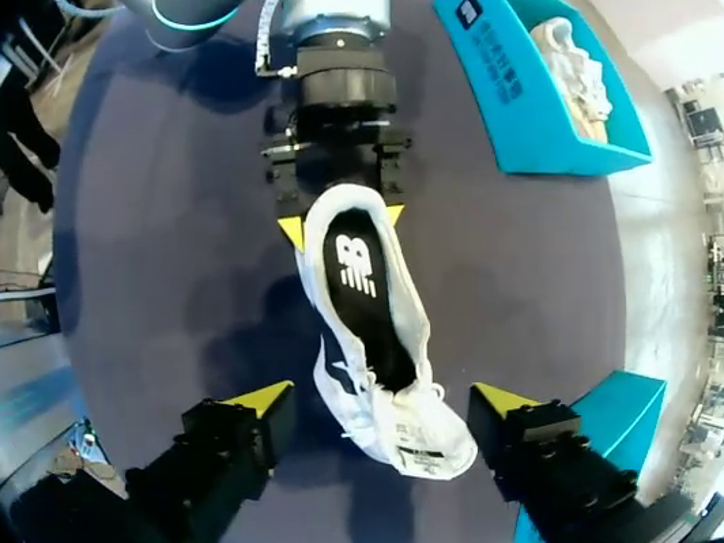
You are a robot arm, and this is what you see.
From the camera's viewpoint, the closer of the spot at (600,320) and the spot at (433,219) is the spot at (433,219).
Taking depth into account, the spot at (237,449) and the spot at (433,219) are 30.6 cm apart.
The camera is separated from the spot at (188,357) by 26.3 cm.
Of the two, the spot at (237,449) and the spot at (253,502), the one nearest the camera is the spot at (237,449).
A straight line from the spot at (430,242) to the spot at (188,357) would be 30.4 cm long.
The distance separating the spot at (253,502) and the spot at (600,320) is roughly 64.6 cm.
